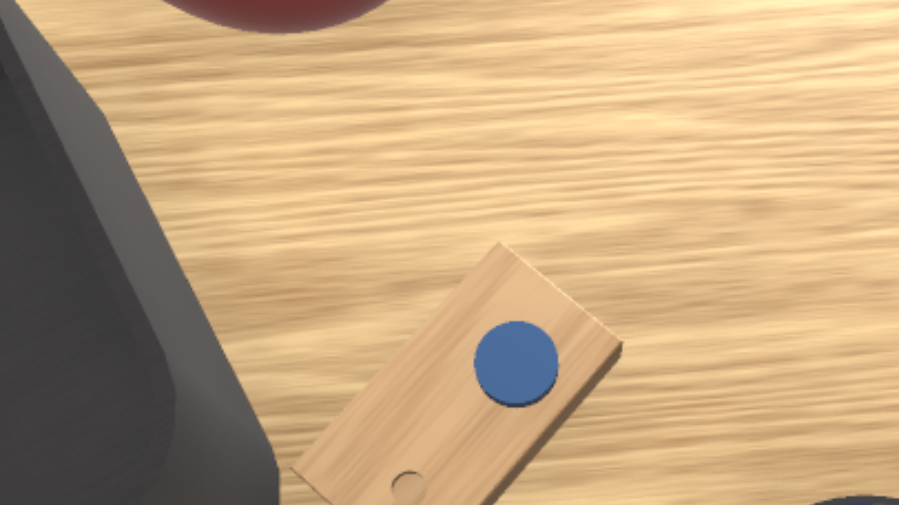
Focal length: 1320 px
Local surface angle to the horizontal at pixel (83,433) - 0 deg
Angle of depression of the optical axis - 70 deg
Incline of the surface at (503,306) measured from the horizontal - 0 deg
